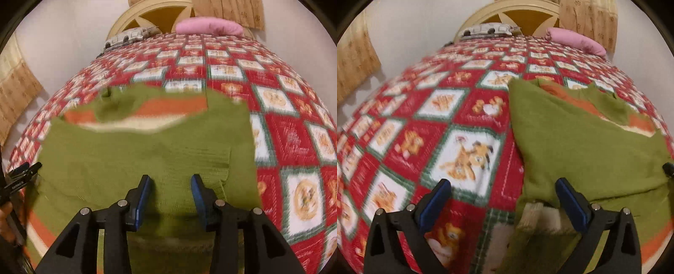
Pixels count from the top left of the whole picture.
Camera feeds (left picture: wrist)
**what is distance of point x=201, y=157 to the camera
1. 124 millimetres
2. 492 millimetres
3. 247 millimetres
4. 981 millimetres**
1

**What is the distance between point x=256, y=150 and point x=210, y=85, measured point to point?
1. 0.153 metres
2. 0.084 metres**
1

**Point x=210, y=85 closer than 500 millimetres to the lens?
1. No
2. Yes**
2

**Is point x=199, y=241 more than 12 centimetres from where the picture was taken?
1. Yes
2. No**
2

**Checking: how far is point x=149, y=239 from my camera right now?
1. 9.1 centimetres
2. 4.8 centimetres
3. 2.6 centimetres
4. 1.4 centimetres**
1

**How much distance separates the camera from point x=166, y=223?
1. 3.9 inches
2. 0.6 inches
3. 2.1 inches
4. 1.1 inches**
1

